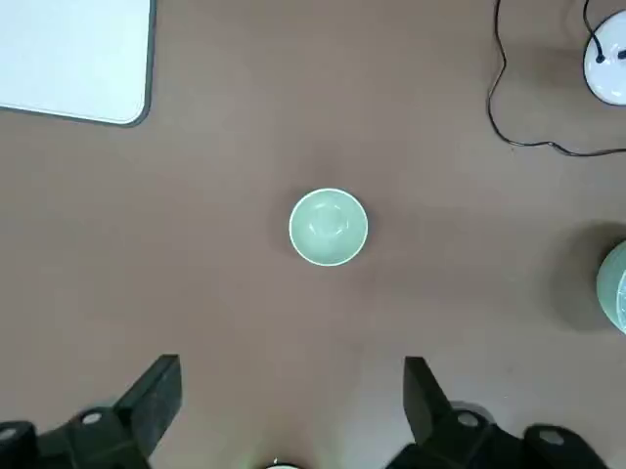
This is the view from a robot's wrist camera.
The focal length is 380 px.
the small green bowl seen at (329, 219) observed depth (cm): 61.5
the small green bowl seen at (329, 219) real width (cm): 12.3
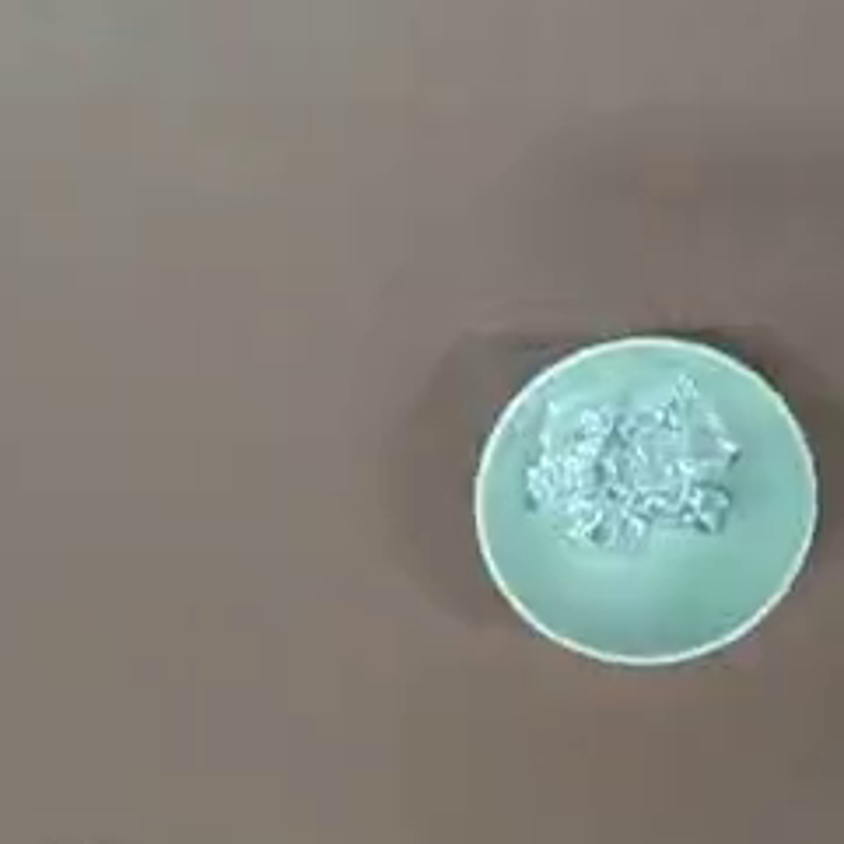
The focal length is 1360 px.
the small green bowl observed depth (cm): 50.7
